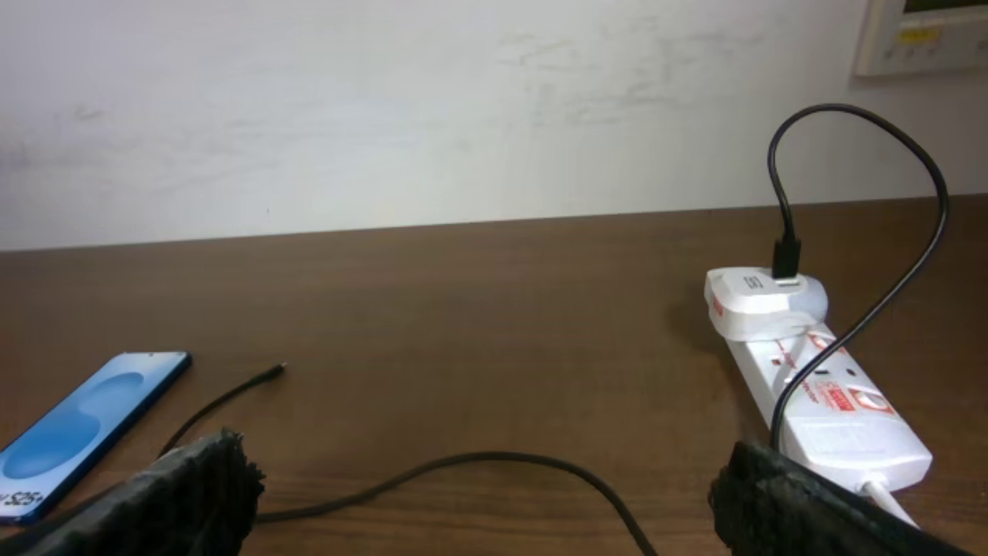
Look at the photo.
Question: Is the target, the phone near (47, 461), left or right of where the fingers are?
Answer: Left, no doubt.

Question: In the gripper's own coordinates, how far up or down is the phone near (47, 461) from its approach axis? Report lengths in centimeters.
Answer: It's 18.1 centimeters down in the gripper's frame.

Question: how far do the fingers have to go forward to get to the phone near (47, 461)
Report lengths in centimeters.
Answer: 17.9 centimeters more.

